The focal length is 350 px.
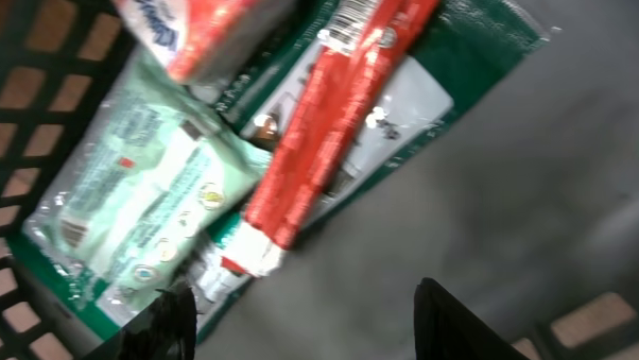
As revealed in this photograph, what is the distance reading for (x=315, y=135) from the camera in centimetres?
15.0

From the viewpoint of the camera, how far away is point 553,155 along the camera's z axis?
0.470 feet

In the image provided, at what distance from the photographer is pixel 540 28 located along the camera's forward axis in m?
0.131

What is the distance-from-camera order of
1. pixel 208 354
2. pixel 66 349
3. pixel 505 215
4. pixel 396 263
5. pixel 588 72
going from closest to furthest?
1. pixel 208 354
2. pixel 588 72
3. pixel 505 215
4. pixel 396 263
5. pixel 66 349

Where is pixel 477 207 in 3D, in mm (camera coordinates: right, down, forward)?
(72, 13, 158)

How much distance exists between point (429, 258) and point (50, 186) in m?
0.221

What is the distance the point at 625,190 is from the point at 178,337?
0.167 meters

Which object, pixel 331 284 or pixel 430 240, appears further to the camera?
pixel 331 284

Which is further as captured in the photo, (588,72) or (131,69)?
(131,69)

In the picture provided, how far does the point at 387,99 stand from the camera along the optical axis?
0.484 feet

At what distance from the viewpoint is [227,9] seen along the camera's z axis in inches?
4.95

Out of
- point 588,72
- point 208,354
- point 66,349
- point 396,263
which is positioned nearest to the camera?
point 208,354

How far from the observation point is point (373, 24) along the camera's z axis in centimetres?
13.5

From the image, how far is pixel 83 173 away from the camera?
0.587 feet

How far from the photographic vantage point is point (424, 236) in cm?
16.8

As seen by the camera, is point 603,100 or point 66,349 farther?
point 66,349

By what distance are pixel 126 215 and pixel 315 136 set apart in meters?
0.109

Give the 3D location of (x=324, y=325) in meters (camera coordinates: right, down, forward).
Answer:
(0.003, 0.082, 0.194)

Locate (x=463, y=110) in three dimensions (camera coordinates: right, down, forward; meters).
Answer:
(0.061, -0.029, 0.146)

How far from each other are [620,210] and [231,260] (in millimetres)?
170

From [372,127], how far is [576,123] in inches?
3.18

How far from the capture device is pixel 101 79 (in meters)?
0.171

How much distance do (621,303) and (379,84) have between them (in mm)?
134
